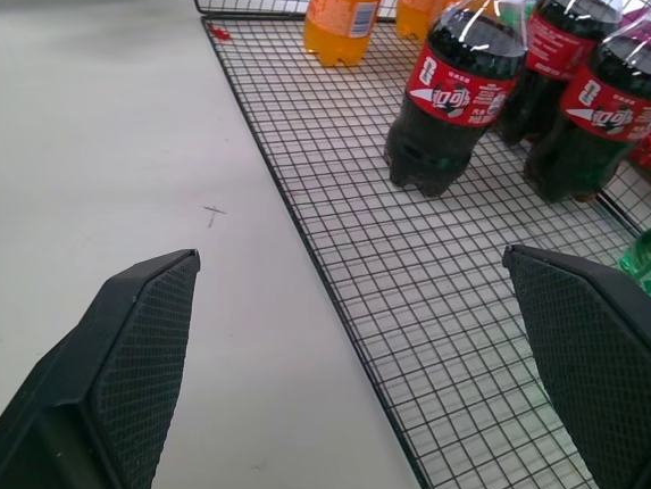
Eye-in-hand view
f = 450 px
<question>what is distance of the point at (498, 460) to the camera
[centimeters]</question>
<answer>22.0cm</answer>
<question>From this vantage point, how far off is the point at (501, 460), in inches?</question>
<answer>8.7in</answer>
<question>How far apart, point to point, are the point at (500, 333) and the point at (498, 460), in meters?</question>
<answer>0.074m</answer>
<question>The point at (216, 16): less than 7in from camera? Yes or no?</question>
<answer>No</answer>
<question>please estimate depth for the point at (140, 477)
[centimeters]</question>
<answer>6.6cm</answer>
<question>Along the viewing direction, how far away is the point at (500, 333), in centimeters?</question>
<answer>26.9cm</answer>
